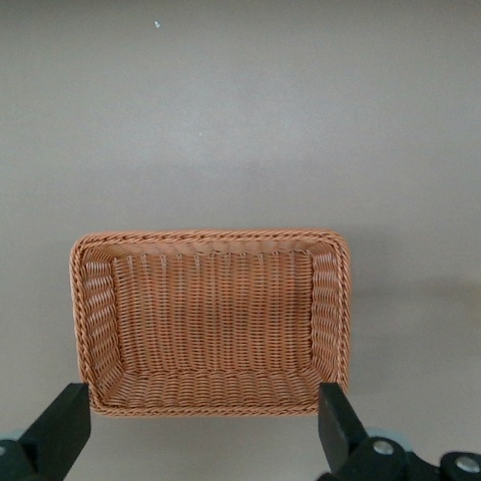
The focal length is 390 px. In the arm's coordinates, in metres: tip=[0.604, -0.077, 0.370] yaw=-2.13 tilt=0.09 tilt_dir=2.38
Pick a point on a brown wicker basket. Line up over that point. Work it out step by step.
Brown wicker basket: at (206, 241)
Spot straight below the gripper: (226, 246)
Gap right in the image: about -0.023 m
Gap up in the image: about 0.012 m
Image right, in the arm's axes = (cos(yaw), sin(yaw)) = (cos(-2.13), sin(-2.13)) = (-0.531, -0.848)
Image up, in the arm's axes = (-sin(yaw), cos(yaw)) = (0.848, -0.531)
Move = gap right * image right + gap up * image up = -0.023 * (-0.531, -0.848) + 0.012 * (0.848, -0.531) = (0.022, 0.013) m
New position = tip + move = (0.604, -0.077) + (0.022, 0.013) = (0.626, -0.064) m
Length of the move = sqrt(0.022^2 + 0.013^2) = 0.026 m
Lined up before moving (within 0.02 m)? 0.026 >= 0.02, so no
